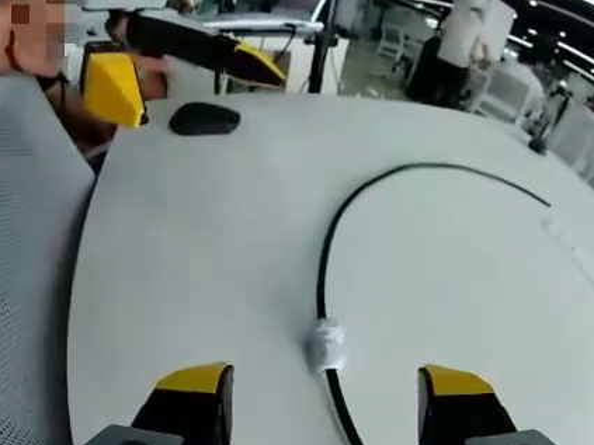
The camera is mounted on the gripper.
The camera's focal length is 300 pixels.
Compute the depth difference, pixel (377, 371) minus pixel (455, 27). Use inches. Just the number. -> -90.2
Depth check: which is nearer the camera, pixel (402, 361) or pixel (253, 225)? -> pixel (402, 361)
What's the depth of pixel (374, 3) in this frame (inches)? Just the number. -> 155.5
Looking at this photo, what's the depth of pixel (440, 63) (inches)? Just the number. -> 112.3
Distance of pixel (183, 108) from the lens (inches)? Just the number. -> 14.6
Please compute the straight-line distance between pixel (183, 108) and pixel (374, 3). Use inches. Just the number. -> 207.3
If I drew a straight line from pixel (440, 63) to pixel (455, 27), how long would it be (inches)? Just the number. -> 20.4
